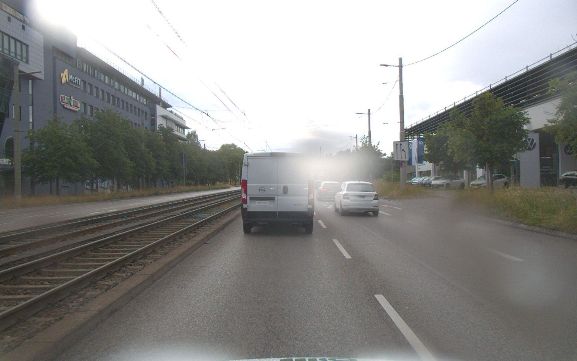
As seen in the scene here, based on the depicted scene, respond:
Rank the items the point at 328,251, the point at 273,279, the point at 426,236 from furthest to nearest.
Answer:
the point at 426,236
the point at 328,251
the point at 273,279

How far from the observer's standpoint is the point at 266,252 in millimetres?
10381

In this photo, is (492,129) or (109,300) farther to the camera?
(492,129)

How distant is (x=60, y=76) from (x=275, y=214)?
229ft

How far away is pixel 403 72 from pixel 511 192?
2443 centimetres

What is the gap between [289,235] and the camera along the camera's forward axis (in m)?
13.4

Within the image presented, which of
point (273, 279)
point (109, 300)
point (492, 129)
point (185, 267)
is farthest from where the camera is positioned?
point (492, 129)

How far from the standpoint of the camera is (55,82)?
230ft

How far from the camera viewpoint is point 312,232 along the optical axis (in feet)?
43.0

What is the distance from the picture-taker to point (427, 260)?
365 inches

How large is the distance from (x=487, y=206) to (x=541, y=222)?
417cm

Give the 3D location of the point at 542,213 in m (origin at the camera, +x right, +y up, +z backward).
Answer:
(8.41, -1.15, -16.36)

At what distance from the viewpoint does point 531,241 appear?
40.8ft

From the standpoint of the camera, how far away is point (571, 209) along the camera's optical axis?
14580mm

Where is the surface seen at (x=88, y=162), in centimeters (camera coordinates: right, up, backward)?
(-2026, 138, -4813)

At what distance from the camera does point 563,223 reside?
1471cm

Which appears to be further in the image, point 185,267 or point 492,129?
point 492,129

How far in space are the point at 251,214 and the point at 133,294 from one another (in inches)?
254

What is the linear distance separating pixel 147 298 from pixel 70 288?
116cm

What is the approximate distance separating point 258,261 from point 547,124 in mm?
10519

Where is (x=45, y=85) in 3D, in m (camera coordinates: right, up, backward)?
(-34.37, 12.09, -67.24)

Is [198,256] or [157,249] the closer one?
[198,256]

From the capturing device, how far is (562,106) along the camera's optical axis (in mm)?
13855
